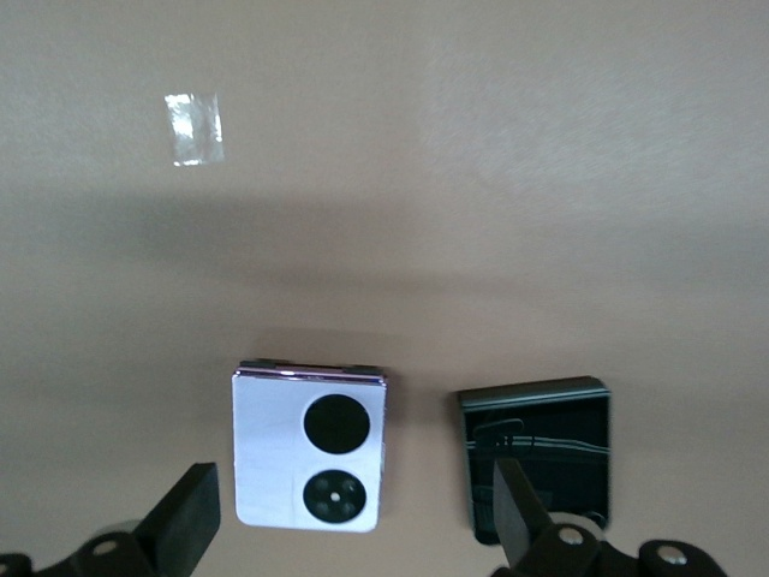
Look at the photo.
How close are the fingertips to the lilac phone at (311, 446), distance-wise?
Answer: roughly 7.0 centimeters
